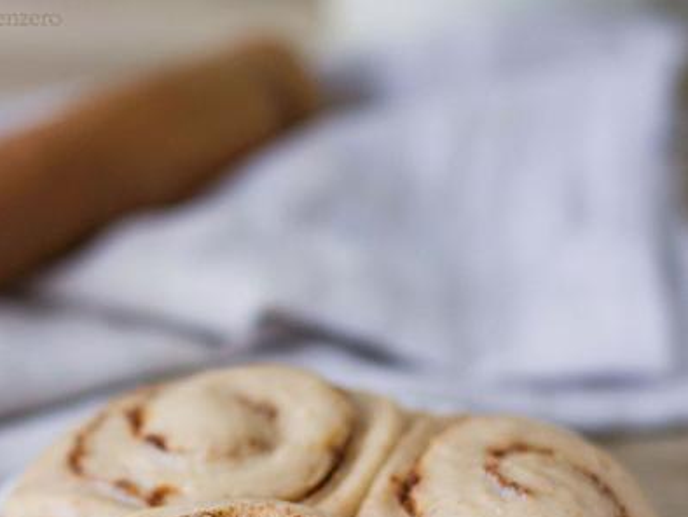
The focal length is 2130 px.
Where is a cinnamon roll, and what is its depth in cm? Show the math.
Position in the image: (213, 449)
Opposite edges: (18, 484), (402, 418)
Size in pixels = √((402 - 18)² + (484 - 418)²) = 390 px
Physical size ≈ 8.0 cm
Depth = focal length × physical size / size in pixels = 2130 × 8.0 / 390 = 43.7 cm
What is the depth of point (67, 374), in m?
0.569
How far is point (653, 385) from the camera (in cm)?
57.9
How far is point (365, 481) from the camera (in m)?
0.426
